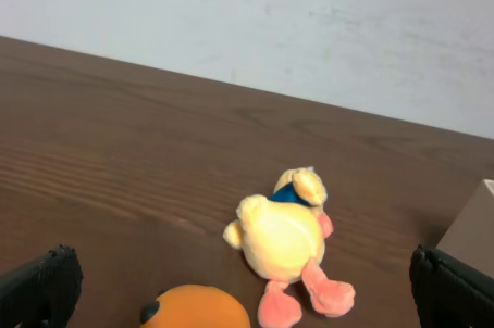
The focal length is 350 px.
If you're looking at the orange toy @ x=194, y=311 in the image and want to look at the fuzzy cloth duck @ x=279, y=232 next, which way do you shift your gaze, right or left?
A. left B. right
B.

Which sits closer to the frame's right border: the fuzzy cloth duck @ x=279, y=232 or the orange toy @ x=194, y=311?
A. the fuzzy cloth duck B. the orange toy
A.

